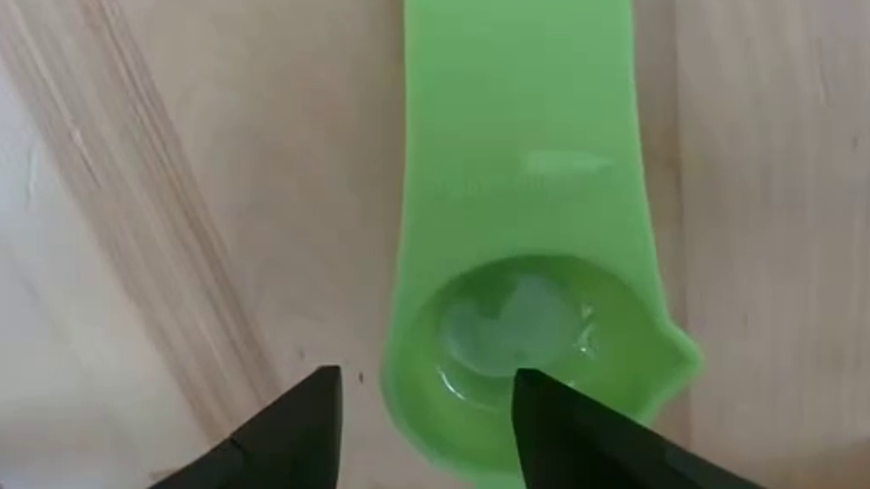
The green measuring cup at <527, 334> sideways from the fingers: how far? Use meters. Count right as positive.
+0.020

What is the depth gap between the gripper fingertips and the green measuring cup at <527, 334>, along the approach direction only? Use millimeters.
7

